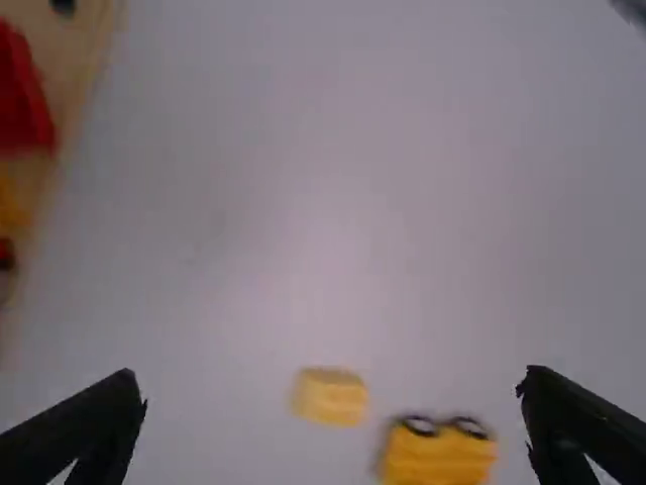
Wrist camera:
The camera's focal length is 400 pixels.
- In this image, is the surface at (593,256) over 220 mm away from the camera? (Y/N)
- Y
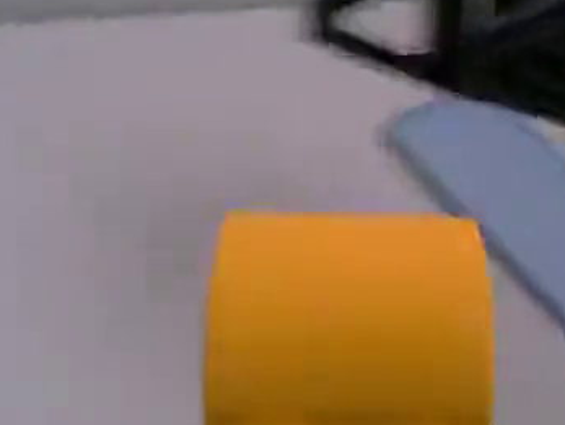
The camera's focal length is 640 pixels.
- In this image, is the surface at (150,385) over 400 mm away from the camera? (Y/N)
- N
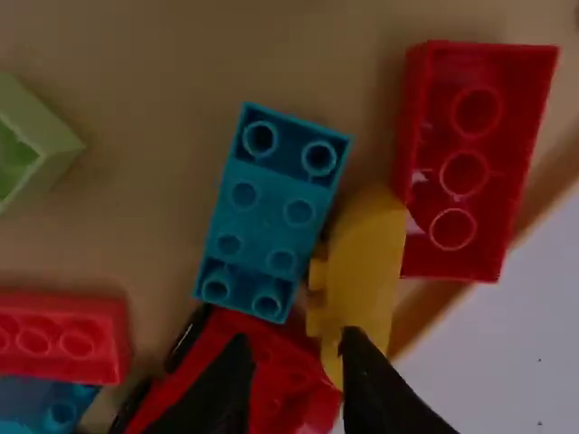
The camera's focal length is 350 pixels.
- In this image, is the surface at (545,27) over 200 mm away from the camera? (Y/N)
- N
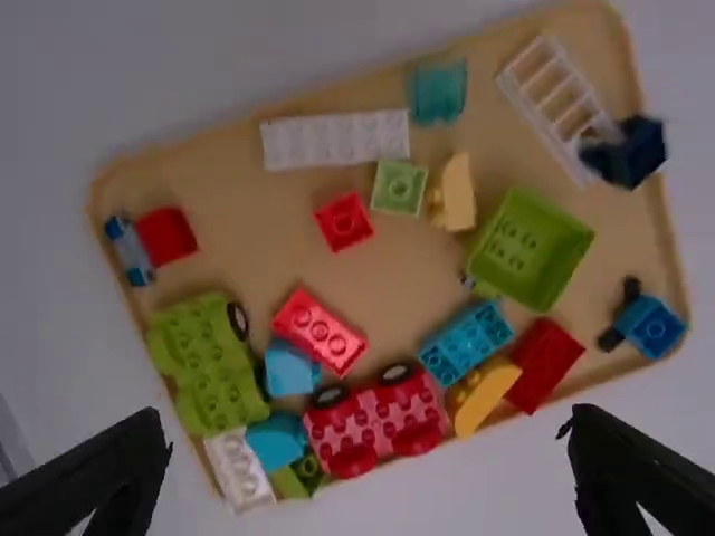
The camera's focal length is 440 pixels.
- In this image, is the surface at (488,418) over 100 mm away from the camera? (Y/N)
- Y
